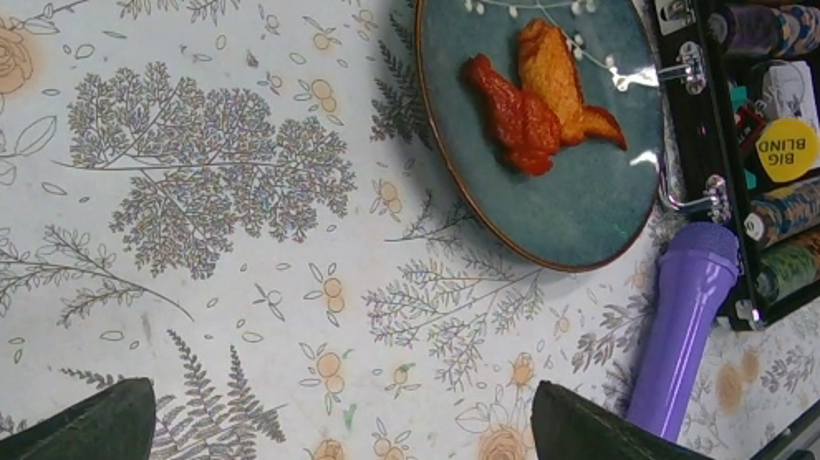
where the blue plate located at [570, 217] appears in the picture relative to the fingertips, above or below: above
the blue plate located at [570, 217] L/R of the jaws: right
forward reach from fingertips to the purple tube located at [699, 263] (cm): 22
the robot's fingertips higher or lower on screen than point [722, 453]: higher
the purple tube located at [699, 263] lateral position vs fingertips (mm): right 233
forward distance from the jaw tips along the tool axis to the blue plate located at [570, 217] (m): 0.22
